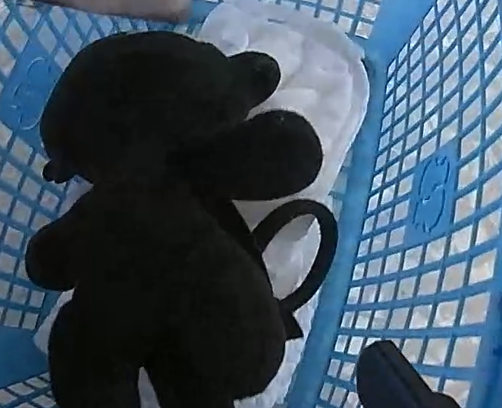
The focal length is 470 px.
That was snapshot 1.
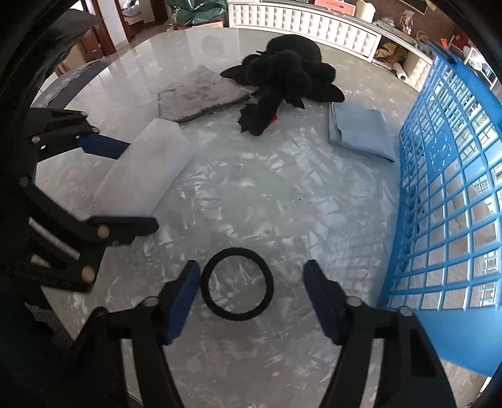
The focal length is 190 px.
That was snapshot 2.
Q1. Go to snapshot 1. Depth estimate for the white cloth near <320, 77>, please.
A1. roughly 241 mm

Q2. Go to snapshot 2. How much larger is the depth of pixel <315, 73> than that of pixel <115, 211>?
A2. roughly 26 mm

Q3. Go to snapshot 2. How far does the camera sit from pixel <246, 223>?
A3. roughly 126 mm

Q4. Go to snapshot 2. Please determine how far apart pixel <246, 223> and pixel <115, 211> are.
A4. roughly 99 mm

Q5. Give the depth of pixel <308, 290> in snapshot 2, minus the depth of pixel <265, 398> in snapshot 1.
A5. -89 mm

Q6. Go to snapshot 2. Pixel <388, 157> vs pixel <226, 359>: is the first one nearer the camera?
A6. no

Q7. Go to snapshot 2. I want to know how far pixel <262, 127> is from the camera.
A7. roughly 145 mm

